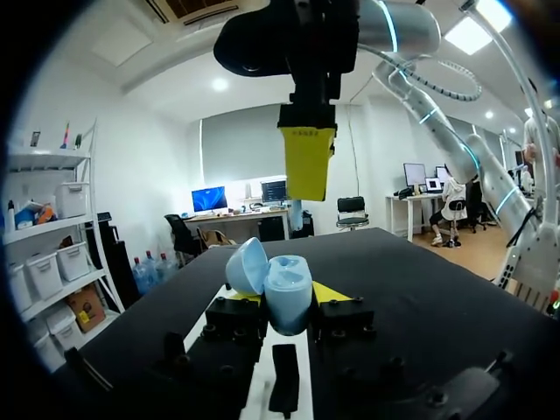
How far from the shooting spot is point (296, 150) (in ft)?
0.284

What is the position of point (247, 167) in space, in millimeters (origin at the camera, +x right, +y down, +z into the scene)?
(-650, -721, 2775)

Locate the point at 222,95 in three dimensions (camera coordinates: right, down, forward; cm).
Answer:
(-95.2, -169.8, 214.0)

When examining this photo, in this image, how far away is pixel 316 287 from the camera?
11.1cm

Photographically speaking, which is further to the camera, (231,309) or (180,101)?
(180,101)

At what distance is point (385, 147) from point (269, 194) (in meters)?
1.928

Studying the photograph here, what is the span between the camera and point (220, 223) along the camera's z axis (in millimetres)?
2530

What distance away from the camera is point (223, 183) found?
2824 mm

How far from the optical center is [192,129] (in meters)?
2.771

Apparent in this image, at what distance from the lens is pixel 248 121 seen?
106.21 inches

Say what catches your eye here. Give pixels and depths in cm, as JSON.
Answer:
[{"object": "light blue earbud case", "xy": [288, 297], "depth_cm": 9.3}]

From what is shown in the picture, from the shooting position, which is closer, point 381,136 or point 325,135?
point 325,135

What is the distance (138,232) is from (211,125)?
210.6 cm

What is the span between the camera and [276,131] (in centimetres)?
269.7

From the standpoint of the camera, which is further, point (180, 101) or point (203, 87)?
point (180, 101)

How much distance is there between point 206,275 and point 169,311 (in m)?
0.169

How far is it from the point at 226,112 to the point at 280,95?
97.6 cm

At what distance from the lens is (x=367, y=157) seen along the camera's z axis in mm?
2690
